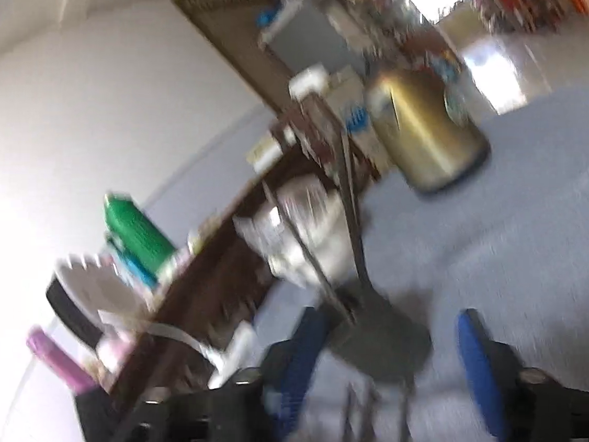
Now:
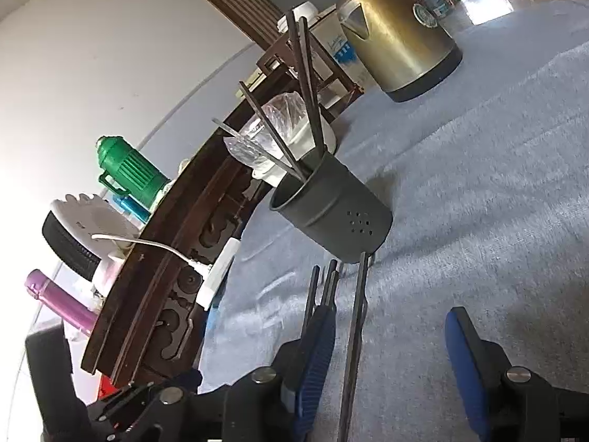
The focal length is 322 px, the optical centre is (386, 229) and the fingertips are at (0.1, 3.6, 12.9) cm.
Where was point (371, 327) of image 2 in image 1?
out of view
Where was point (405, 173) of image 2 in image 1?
[442, 292]
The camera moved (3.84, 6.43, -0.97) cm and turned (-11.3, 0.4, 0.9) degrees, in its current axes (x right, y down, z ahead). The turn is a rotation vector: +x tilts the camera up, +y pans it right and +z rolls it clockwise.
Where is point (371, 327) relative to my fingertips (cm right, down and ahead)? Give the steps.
Match in image 1: out of view, so can't triangulate
Estimated depth ≈ 25.9 cm
Right of the camera ≈ -1.2 cm
Down from the camera ≈ 8.1 cm
From the fingertips = (right, down, depth) - fingertips = (-1.2, 8.1, 25.9) - (0.1, 3.6, 12.9) = (-1.3, 4.5, 13.0) cm
Would the fingertips close on that exact spot? no
